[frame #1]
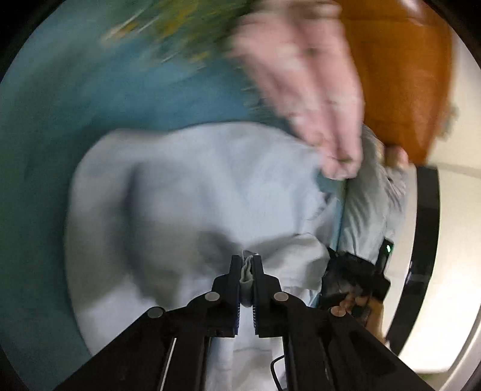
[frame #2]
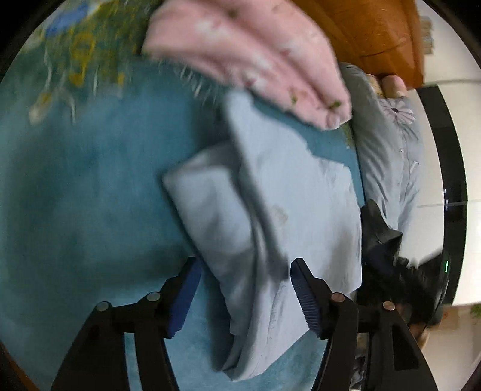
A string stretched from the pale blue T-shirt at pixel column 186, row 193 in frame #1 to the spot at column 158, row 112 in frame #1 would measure 66 mm.
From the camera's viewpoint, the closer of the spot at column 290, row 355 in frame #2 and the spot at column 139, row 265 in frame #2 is the spot at column 139, row 265 in frame #2.
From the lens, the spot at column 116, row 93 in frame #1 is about 82 mm away.
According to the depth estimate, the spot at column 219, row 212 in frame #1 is 151 mm from the camera.
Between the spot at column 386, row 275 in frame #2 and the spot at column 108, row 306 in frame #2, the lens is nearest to the spot at column 108, row 306 in frame #2.
